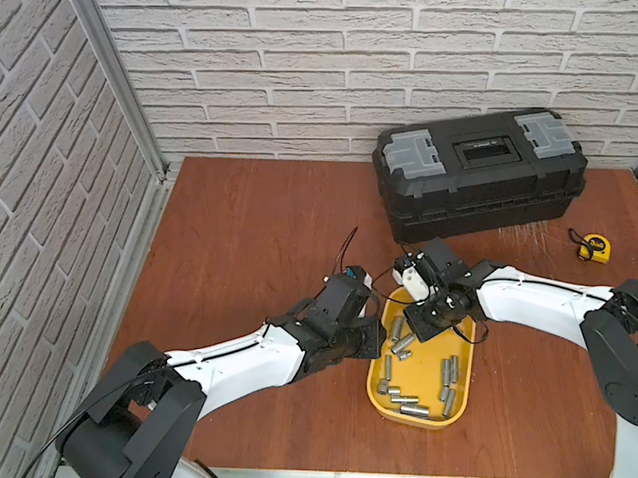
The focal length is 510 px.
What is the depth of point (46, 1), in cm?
84.4
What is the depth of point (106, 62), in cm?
101.0
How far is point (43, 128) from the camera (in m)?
0.834
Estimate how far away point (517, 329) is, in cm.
96.7
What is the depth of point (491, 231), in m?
1.121
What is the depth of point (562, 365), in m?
0.923
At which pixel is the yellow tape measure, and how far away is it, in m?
(594, 247), 1.060 m
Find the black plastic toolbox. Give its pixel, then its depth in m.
(448, 180), 0.974 m
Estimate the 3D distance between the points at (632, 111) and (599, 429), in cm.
69.9
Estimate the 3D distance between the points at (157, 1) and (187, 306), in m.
0.582
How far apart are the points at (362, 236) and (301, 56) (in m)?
0.398
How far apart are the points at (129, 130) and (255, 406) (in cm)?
67.8
